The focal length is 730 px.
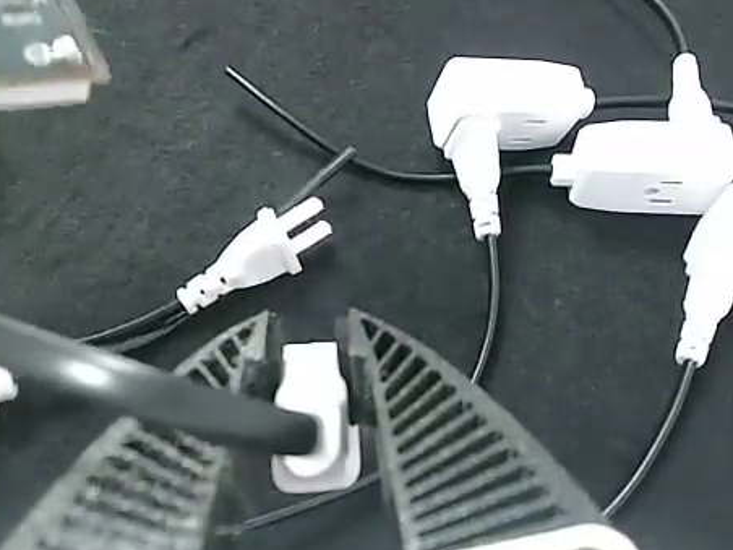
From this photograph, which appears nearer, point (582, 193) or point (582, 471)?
point (582, 471)

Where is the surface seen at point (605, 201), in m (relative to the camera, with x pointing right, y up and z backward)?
(0.080, 0.025, -0.248)

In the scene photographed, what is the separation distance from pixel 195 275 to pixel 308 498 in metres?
0.080

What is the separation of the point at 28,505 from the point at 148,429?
0.427 ft

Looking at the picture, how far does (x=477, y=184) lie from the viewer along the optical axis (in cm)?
23.7

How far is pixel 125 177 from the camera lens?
0.836 feet

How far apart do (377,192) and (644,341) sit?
99 mm

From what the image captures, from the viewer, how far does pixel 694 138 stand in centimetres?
23.5

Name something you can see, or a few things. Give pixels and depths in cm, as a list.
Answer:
- sockets (646, 166): 23.5 cm
- loose two-prong plug (258, 253): 22.4 cm

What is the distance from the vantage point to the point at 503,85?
23.7cm

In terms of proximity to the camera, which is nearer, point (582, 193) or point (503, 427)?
point (503, 427)

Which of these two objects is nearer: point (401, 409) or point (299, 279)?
point (401, 409)

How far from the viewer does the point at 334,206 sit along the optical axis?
25.2cm

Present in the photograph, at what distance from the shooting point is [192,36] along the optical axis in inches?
11.35

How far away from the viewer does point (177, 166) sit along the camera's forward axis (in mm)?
258

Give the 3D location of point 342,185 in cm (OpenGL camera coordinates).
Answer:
(-0.8, 3.1, -25.6)

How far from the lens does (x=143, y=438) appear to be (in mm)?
97
